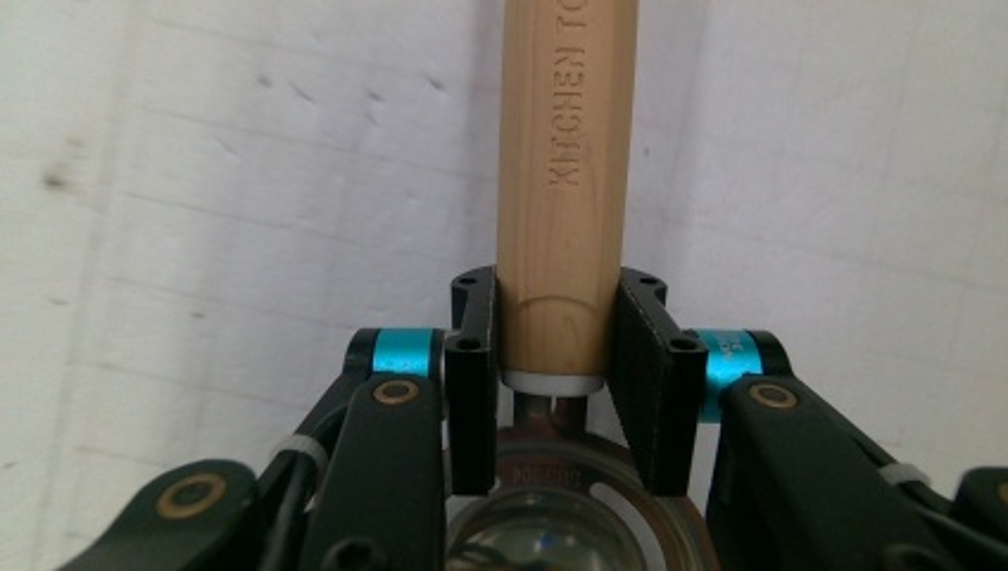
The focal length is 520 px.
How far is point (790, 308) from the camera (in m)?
0.119
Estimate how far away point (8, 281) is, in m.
0.116
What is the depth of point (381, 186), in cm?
11.7
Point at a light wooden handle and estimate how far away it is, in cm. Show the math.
Pixel: (569, 36)
Edges: (500, 184), (624, 189)
Size in the image = sqrt((624 - 500)^2 + (189 - 184)^2) = 124 px
Real size ≈ 1.9 cm
Depth = focal length * real size / size in the image = 520 * 1.9 / 124 = 8.0 cm
